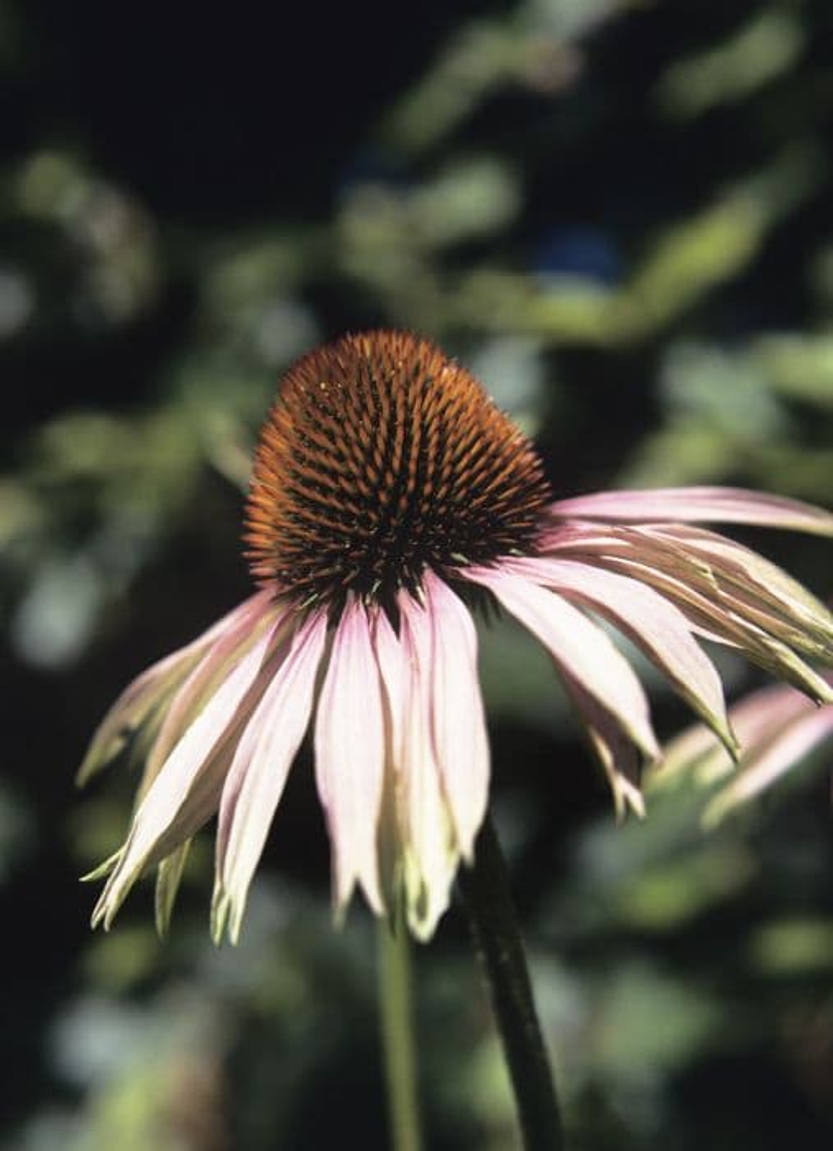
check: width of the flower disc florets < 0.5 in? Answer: no
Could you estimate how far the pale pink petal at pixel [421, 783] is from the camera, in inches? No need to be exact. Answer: around 8 in
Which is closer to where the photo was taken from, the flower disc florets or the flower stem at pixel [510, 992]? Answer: the flower stem
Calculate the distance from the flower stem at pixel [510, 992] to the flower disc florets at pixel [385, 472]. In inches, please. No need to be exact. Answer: around 3 in
